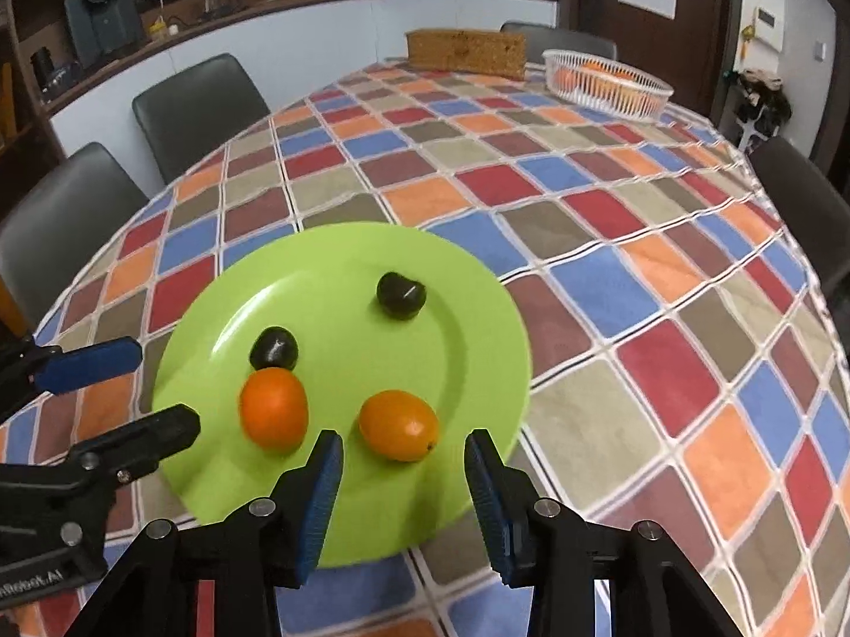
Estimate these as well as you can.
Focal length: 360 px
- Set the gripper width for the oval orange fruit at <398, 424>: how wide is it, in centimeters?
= 3.8
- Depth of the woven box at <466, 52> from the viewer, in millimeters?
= 563
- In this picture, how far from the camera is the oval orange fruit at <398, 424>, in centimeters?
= 15.4
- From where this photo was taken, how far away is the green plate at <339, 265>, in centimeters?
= 24.2
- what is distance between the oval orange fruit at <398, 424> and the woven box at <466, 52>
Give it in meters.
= 0.765
